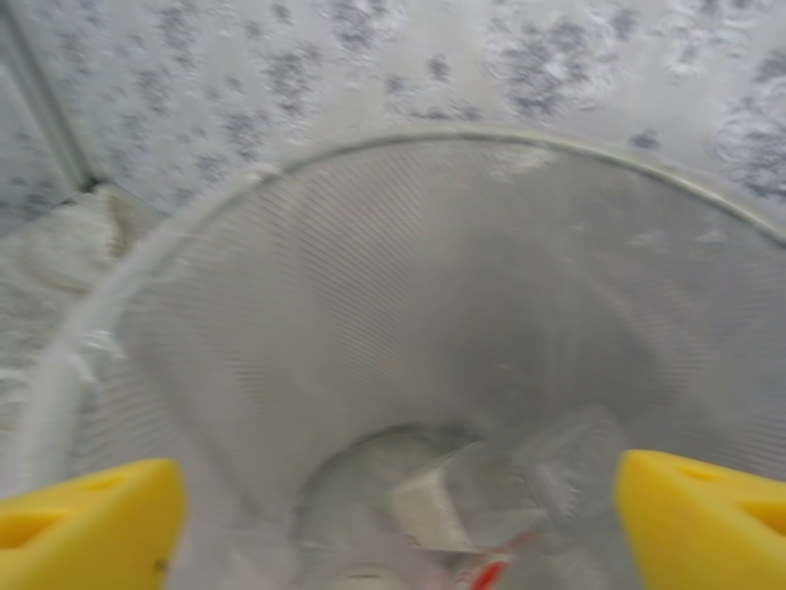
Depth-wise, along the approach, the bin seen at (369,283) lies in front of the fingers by 0.16 m.
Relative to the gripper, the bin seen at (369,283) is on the left.
